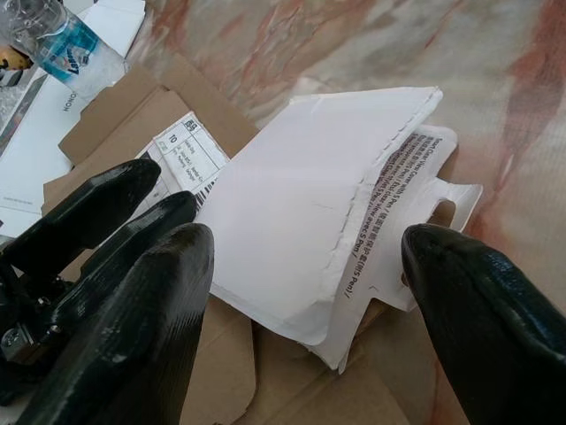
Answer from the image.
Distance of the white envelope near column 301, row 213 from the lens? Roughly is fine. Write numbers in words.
One hundred nineteen millimetres.
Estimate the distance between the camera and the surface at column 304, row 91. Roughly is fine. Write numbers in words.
Two hundred six millimetres.
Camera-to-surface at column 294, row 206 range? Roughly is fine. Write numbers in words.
One hundred twenty-three millimetres.
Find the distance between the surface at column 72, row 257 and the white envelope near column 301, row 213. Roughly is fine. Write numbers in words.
One hundred thirty-one millimetres.
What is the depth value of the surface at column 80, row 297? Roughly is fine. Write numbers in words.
One hundred forty-five millimetres.
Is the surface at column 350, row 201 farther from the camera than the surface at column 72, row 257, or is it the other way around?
The surface at column 72, row 257.
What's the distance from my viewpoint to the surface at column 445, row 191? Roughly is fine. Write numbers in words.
One hundred twenty-seven millimetres.
